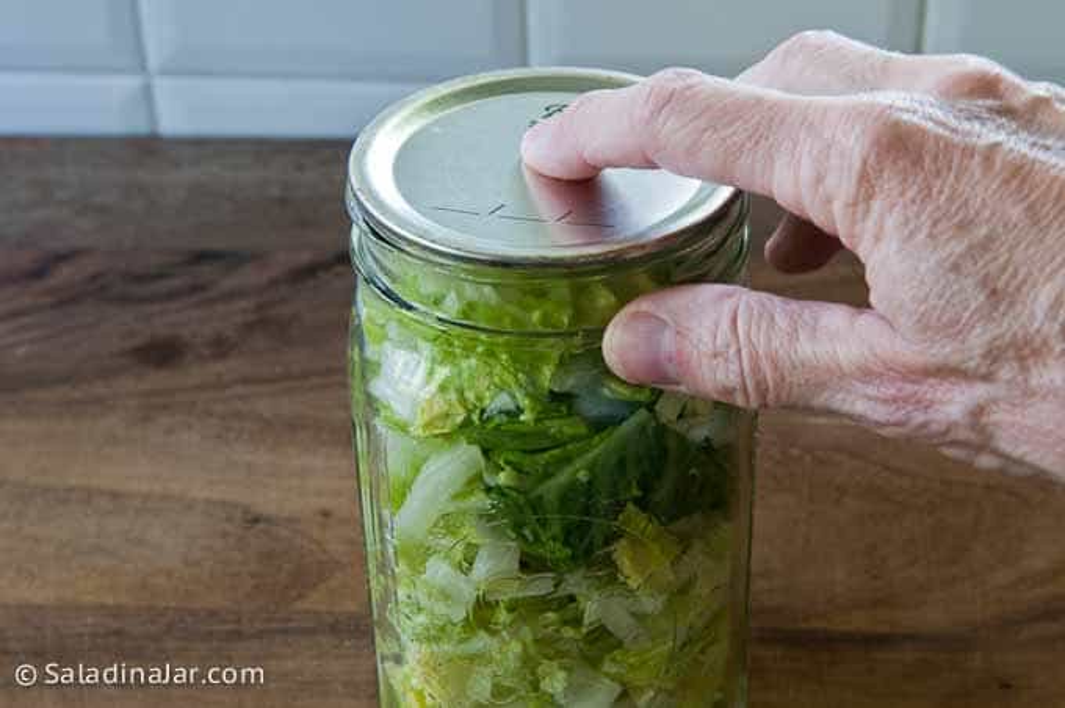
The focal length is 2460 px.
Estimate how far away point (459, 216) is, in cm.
53.1
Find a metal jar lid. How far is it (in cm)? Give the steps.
Pixel: (501, 199)
Edges: (351, 152), (724, 212)
Size in the image = sqrt((724 - 351)^2 + (212 - 152)^2) = 378 px
Real size ≈ 8.3 cm
Distance from the camera = focal length * real size / size in the image = 2460 * 8.3 / 378 = 54.0 cm
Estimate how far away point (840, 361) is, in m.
0.501
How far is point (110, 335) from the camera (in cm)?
76.0
